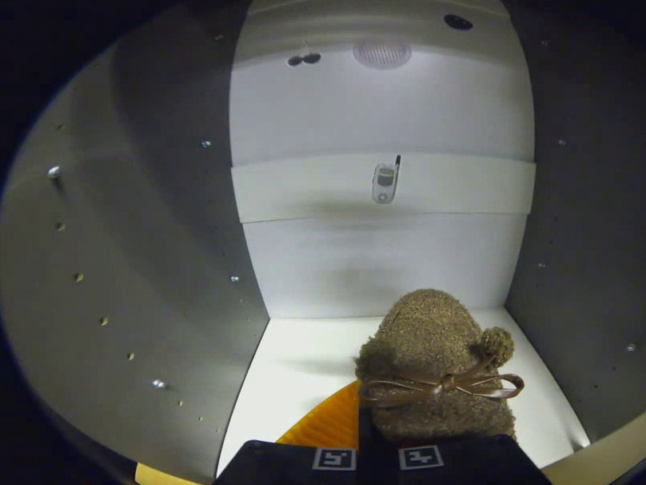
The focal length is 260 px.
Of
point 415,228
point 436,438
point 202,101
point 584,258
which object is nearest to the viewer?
point 436,438

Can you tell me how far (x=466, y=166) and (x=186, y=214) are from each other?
0.271 meters

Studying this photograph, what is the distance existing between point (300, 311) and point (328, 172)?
0.686ft

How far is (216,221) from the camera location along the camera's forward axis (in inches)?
9.78

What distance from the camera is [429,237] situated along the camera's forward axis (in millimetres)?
274

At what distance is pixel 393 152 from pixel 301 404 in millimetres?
302

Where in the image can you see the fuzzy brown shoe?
(436, 361)

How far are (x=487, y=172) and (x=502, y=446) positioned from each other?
0.912 feet

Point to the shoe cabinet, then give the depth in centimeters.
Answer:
[379, 257], 29.3 centimeters

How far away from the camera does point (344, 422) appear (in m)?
0.083

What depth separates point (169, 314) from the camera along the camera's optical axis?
164 millimetres

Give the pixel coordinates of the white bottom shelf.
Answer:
[297, 369]

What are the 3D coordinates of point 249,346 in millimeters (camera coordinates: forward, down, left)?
(279, 136, 92)

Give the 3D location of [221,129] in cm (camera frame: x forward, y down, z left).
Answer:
(24.3, -13.9, 11.5)

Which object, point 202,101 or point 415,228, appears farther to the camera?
point 415,228

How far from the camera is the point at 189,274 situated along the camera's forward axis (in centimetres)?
19.9

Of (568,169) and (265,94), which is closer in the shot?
(568,169)

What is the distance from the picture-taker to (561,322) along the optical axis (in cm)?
16.9

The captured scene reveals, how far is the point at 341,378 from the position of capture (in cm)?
23.9

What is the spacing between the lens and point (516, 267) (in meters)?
0.268
